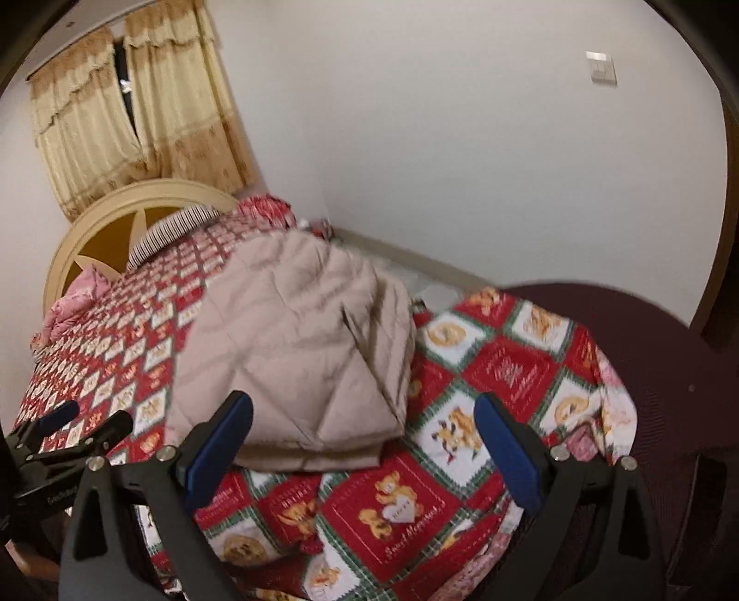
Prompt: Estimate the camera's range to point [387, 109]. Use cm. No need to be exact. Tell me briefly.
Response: Point [387, 109] is at a depth of 113 centimeters.

